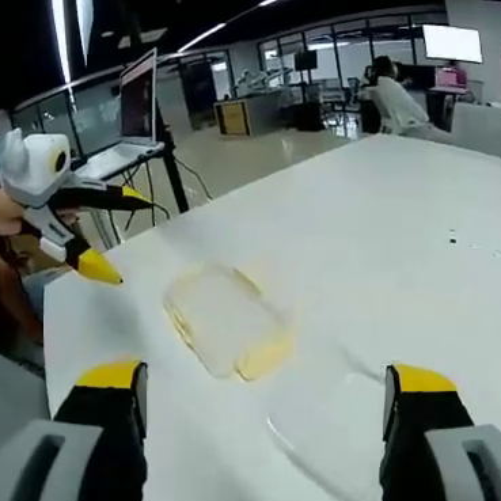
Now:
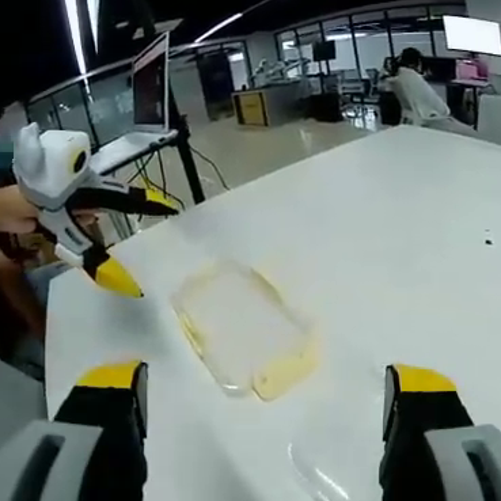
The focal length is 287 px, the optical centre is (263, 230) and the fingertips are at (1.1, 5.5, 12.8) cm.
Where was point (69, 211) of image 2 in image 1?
[53, 209]
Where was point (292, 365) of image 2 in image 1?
[272, 351]
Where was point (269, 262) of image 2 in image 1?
[251, 263]
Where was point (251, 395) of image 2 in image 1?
[235, 376]
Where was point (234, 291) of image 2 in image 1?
[219, 289]
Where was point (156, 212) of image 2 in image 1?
[133, 207]
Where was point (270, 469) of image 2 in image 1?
[254, 442]
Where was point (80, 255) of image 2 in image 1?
[63, 247]
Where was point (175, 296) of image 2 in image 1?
[165, 294]
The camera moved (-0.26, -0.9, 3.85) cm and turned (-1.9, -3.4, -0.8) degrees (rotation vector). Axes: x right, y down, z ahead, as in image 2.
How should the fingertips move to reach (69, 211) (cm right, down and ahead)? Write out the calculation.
In image 1: (53, 209)
Lens distortion: too large to triangulate
Depth ≈ 25.6 cm
Right of the camera ≈ -20.8 cm
Down from the camera ≈ -2.1 cm
From the fingertips = (right, down, depth) − fingertips = (-20.8, -2.1, 25.6) − (1.1, 5.5, 12.8) = (-21.9, -7.6, 12.8) cm
Would the fingertips close on that exact spot? no
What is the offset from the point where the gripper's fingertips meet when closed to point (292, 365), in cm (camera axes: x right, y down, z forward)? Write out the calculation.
In image 1: (272, 351)
Lens distortion: too large to triangulate
Depth ≈ 24.4 cm
Right of the camera ≈ 2.6 cm
Down from the camera ≈ 12.5 cm
From the fingertips = (right, down, depth) − fingertips = (2.6, 12.5, 24.4) − (1.1, 5.5, 12.8) = (1.5, 7.0, 11.6) cm
Would the fingertips close on that exact spot? no
